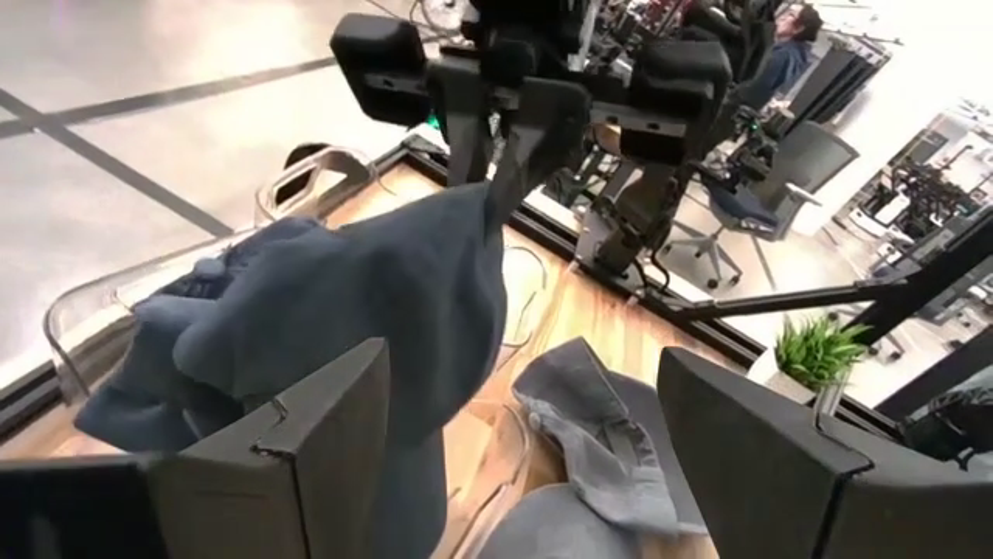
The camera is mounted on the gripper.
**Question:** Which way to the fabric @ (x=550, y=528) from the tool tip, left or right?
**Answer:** right

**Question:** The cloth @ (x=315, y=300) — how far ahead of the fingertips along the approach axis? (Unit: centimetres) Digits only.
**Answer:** 6.9

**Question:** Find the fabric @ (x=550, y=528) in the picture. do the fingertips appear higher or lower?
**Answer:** higher

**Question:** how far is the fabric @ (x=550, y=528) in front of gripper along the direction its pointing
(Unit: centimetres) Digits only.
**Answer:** 19.9

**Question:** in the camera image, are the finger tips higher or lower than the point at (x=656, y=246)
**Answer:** lower

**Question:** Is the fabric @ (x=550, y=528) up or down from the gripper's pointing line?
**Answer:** down

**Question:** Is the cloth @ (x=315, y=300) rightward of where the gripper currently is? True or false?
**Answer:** false

